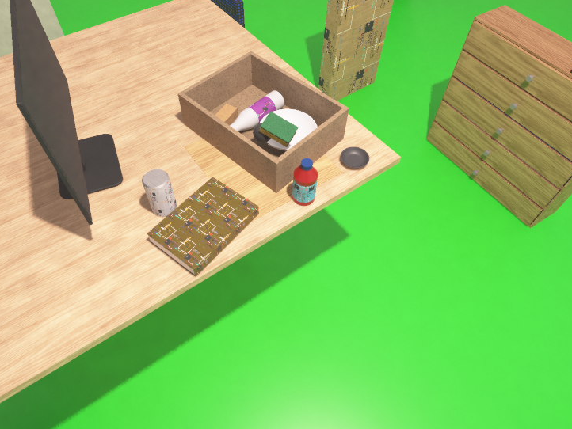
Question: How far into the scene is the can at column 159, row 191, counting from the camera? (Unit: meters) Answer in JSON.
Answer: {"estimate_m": 1.048}

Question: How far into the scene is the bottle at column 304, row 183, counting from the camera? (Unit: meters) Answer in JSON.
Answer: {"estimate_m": 1.087}

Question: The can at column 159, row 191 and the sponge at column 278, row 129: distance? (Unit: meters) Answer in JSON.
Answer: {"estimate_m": 0.365}

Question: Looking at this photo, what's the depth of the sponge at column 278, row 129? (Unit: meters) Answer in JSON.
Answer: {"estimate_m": 1.176}

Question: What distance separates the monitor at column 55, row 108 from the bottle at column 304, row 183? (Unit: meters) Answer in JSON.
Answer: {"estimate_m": 0.615}

